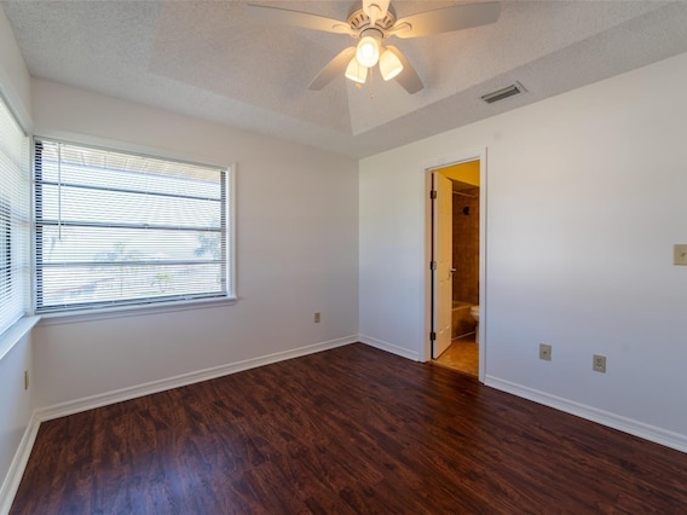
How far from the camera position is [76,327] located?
2550 mm

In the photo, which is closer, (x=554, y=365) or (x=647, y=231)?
(x=647, y=231)

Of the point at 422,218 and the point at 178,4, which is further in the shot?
the point at 422,218

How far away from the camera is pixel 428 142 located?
3375mm

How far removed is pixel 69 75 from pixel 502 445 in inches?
152

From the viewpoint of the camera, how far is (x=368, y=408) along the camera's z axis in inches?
99.0

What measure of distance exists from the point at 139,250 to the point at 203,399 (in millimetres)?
1367

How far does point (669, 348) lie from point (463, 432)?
4.64ft

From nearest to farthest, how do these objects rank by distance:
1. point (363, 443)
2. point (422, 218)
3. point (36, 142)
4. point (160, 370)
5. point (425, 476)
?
point (425, 476) → point (363, 443) → point (36, 142) → point (160, 370) → point (422, 218)

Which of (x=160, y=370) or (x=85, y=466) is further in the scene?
(x=160, y=370)

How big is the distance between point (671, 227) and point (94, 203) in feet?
13.4

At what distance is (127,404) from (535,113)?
403 centimetres

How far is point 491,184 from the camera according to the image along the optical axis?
283 centimetres

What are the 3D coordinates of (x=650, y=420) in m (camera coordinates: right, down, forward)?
(2.02, 1.07, 2.00)

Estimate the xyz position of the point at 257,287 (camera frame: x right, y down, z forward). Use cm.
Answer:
(-90, 31, 343)

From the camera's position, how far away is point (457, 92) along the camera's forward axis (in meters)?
2.40

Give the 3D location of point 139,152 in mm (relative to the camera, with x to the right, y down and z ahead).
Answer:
(-1705, -880, 2792)

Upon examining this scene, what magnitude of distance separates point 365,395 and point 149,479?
1.55m

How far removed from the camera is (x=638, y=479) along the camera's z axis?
166 centimetres

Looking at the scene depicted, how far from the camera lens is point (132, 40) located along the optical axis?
2035 mm

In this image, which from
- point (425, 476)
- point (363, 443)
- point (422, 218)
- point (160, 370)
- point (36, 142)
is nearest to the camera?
point (425, 476)

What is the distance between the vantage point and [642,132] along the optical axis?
2.02 meters

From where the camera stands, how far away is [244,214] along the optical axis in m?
3.32
